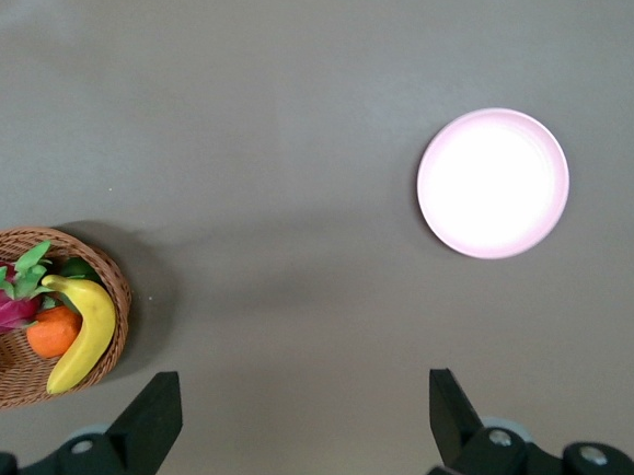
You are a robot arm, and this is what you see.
The banana sits 20.4 inches from the camera.
In this image, the depth of the pink plate is roughly 22.4 inches.
The span of the pink plate from edge to edge is 7.8 inches.
